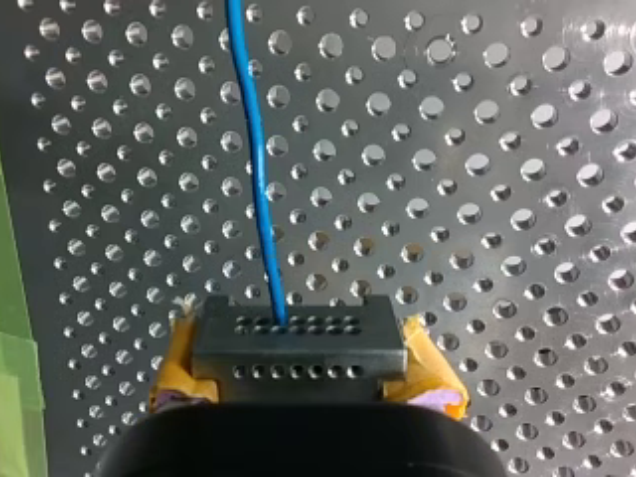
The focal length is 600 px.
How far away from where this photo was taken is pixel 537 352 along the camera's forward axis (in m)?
0.261

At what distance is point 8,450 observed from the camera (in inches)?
14.02

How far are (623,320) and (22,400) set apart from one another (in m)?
0.312

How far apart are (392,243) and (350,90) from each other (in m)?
0.065

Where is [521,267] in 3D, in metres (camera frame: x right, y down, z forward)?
(0.082, 0.012, 0.248)

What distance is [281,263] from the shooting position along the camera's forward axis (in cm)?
26.9

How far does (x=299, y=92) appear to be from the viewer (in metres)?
0.238

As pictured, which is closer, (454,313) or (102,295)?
(454,313)

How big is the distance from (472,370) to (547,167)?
96 mm

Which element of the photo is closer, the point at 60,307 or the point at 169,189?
the point at 169,189

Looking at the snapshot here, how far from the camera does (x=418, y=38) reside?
0.223 metres

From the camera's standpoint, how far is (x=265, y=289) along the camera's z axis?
0.276 meters

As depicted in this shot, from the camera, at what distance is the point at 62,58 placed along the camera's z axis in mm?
253

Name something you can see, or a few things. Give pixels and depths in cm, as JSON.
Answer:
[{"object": "table", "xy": [507, 199], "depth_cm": 23.8}]

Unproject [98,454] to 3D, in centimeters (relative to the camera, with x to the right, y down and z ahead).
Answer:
(-12.8, 12.5, 34.0)

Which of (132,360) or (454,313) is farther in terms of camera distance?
(132,360)

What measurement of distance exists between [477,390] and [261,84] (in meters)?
0.164

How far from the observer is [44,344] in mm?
318
